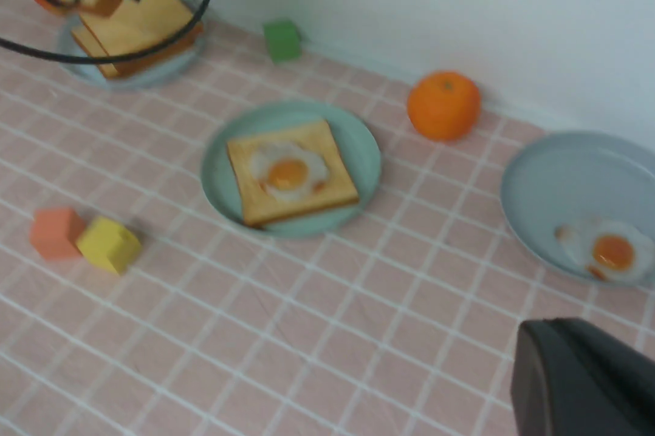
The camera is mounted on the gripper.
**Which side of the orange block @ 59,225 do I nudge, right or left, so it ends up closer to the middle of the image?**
left

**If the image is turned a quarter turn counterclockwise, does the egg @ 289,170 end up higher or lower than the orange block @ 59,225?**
higher

